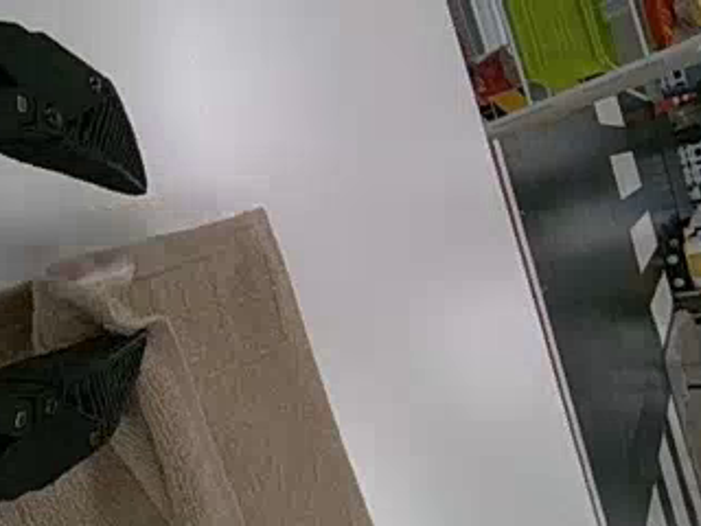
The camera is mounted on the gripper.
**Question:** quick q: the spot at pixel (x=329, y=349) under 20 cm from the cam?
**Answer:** Nope

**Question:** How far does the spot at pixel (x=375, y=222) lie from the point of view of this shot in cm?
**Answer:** I'd say 36.8 cm.

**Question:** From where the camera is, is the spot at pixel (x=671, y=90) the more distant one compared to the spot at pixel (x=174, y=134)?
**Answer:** Yep

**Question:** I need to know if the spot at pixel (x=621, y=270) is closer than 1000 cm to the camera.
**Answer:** Yep

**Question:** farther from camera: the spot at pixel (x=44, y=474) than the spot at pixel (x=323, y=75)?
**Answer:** Nope

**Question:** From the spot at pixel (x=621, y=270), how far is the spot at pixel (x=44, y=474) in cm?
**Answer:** Around 561.2 cm, point to point.

